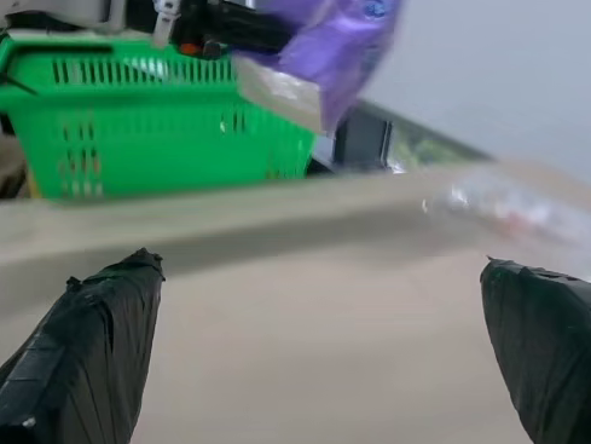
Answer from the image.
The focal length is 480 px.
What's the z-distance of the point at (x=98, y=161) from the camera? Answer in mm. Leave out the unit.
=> 507
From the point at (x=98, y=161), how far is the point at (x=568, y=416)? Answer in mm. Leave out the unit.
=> 513
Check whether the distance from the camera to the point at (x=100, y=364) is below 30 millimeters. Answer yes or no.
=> no
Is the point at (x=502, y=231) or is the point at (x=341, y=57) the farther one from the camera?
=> point at (x=502, y=231)
